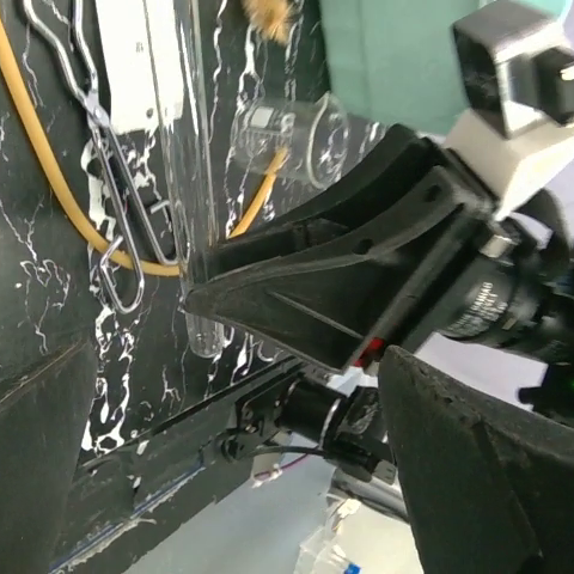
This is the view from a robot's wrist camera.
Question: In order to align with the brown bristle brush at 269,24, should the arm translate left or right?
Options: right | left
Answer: right

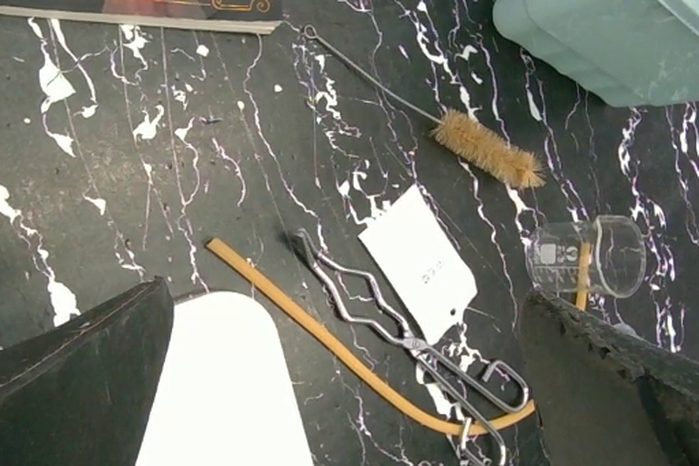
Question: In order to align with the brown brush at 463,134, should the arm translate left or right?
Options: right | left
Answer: right

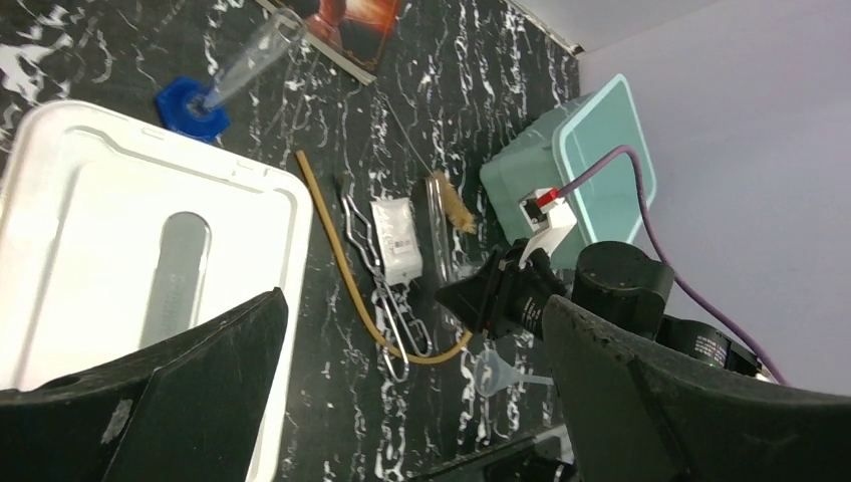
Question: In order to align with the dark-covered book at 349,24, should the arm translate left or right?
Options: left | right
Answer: left

